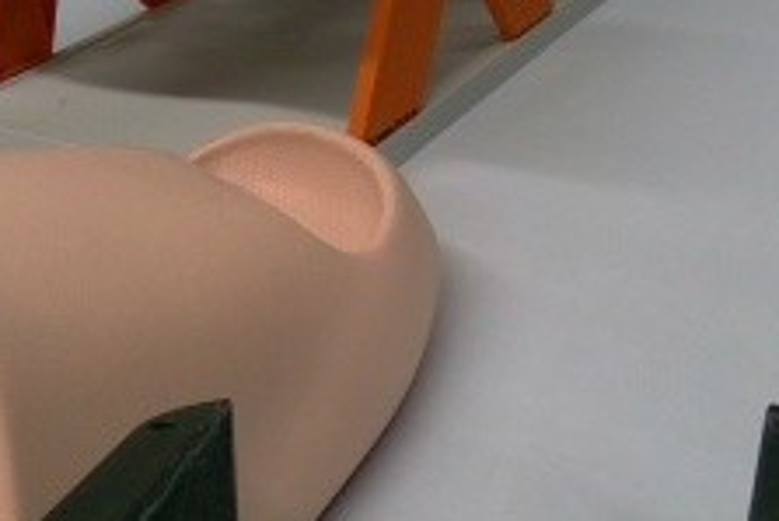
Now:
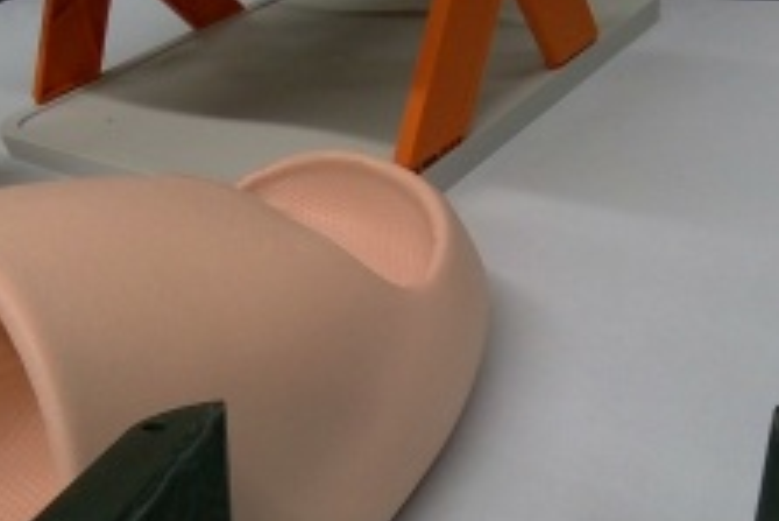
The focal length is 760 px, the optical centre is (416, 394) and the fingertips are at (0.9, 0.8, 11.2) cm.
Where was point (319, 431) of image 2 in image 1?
[265, 397]
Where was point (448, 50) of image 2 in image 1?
[399, 22]
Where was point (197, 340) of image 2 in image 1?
[134, 305]
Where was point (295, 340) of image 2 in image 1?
[237, 306]
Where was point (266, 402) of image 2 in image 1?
[208, 366]
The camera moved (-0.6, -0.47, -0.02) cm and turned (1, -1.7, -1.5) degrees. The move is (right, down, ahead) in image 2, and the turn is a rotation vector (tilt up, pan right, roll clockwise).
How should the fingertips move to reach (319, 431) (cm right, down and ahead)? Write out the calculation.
In image 1: (265, 397)
Lens distortion: small
Without the rotation = (265, 397) rotated by (-1, 1.7, 1.5) degrees = (288, 407)
Disparity in x = 288 - 319 = -31 px
Pixels from centre = 288 - 416 = -128 px
Depth = (focal length · move right - pixels from centre · move ahead) / disparity = (760 · (-0.6) - (-128) · (-0.02)) / (-31) = (-456 - 2.56) / (-31) = -458.56 / (-31) = 14.8 cm
Right of the camera = (x - centre x) · depth / focal length = (319 - 416) · 14.8 / 760 = -1.9 cm
Down from the camera = (y - centre y) · depth / focal length = (431 - 394) · 14.8 / 760 = 0.7 cm
Offset = (right, down, depth) - fingertips = (-1.9, 0.7, 14.8) - (0.9, 0.8, 11.2) = (-2.8, -0.1, 3.6) cm
Is that point where the fingertips would close? no
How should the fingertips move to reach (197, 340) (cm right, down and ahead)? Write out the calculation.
In image 1: (134, 305)
Lens distortion: small
Without the rotation = (134, 305) rotated by (-1, 1.7, 1.5) degrees = (162, 312)
Disparity in x = 162 - 197 = -35 px
Pixels from centre = 162 - 416 = -254 px
Depth = (focal length · move right - pixels from centre · move ahead) / disparity = (760 · (-0.6) - (-254) · (-0.02)) / (-35) = (-456 - 5.08) / (-35) = -461.08 / (-35) = 13.2 cm
Right of the camera = (x - centre x) · depth / focal length = (197 - 416) · 13.2 / 760 = -3.8 cm
Down from the camera = (y - centre y) · depth / focal length = (340 - 394) · 13.2 / 760 = -0.9 cm
Offset = (right, down, depth) - fingertips = (-3.8, -0.9, 13.2) - (0.9, 0.8, 11.2) = (-4.7, -1.7, 2.0) cm
Is that point where the fingertips would close? no
